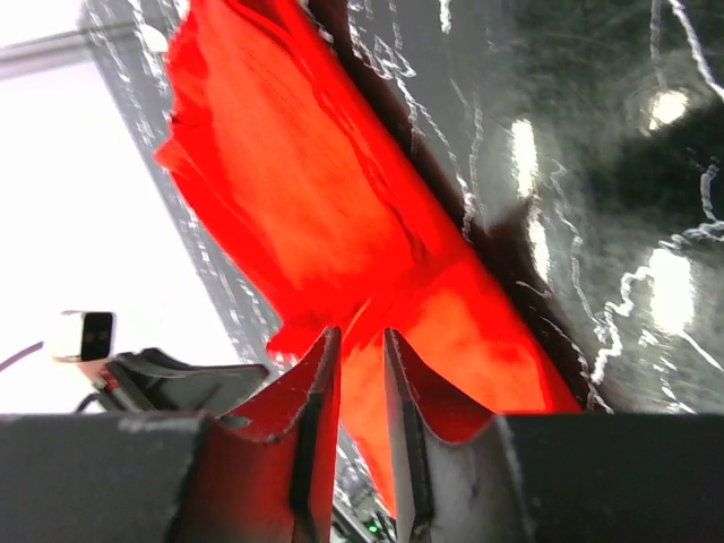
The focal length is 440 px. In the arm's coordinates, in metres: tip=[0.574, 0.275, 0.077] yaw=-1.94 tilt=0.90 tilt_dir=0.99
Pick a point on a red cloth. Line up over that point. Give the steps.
Red cloth: pixel (283, 158)
Spot straight below the gripper: (469, 267)
Offset right in the image: about -0.128 m
Offset up in the image: about 0.001 m
Image right, in the arm's axes = (cos(yaw), sin(yaw)) = (cos(-1.94), sin(-1.94)) = (-0.361, -0.933)
Image up, in the arm's axes = (-sin(yaw), cos(yaw)) = (0.933, -0.361)
Move = offset right * image right + offset up * image up = -0.128 * (-0.361, -0.933) + 0.001 * (0.933, -0.361) = (0.047, 0.119) m
New position = tip + move = (0.574, 0.275) + (0.047, 0.119) = (0.621, 0.394) m
Length of the move = sqrt(0.047^2 + 0.119^2) = 0.128 m
Lined up to begin with (within 0.02 m)? 0.128 >= 0.02, so no
